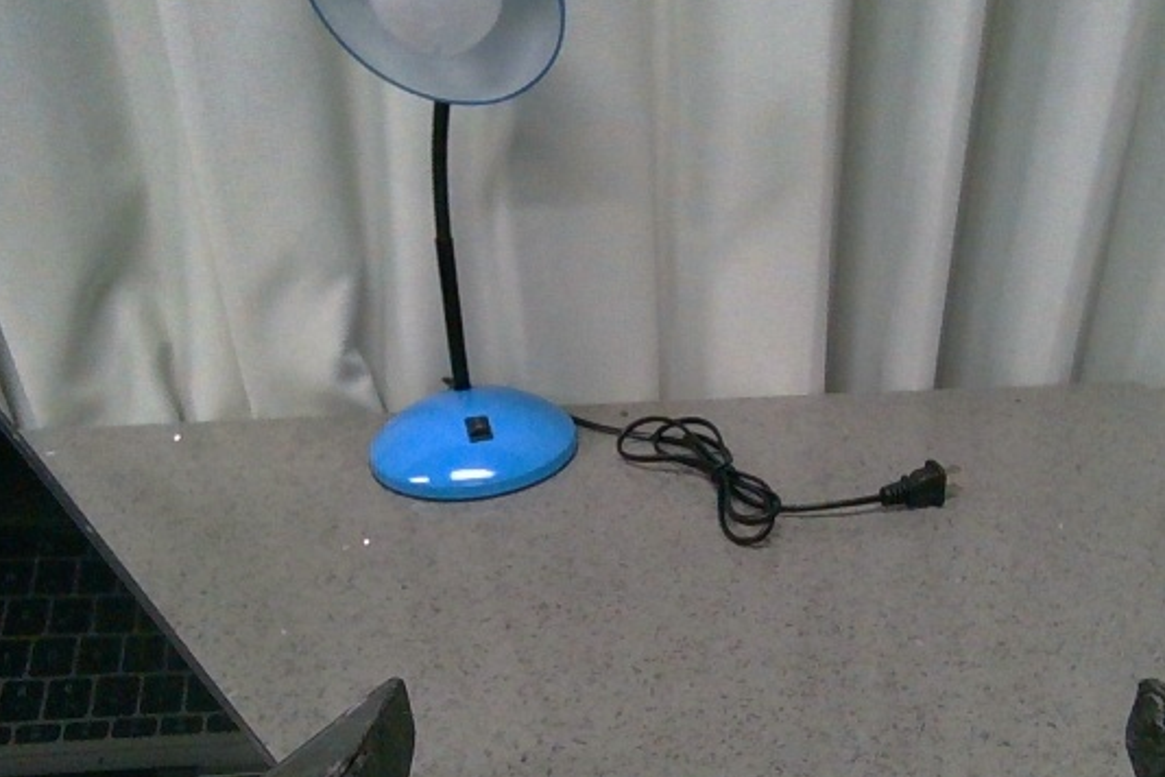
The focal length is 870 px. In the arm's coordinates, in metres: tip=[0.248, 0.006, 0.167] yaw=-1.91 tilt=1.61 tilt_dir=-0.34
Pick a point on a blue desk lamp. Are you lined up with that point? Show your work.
Blue desk lamp: at (465, 38)
Where the gripper would land if it went straight down: below the picture
Offset right in the picture: about -0.106 m
Offset up in the picture: about 0.373 m
Picture right, in the arm's axes = (cos(yaw), sin(yaw)) = (cos(-1.91), sin(-1.91)) = (-0.333, -0.943)
Picture up, in the arm's axes = (-sin(yaw), cos(yaw)) = (0.943, -0.333)
Move = offset right * picture right + offset up * picture up = -0.106 * (-0.333, -0.943) + 0.373 * (0.943, -0.333) = (0.387, -0.024) m
New position = tip + move = (0.248, 0.006) + (0.387, -0.024) = (0.635, -0.018) m
Distance to move = sqrt(0.387^2 + (-0.024)^2) = 0.388 m
Lined up (within 0.02 m)? 0.388 >= 0.02, so no
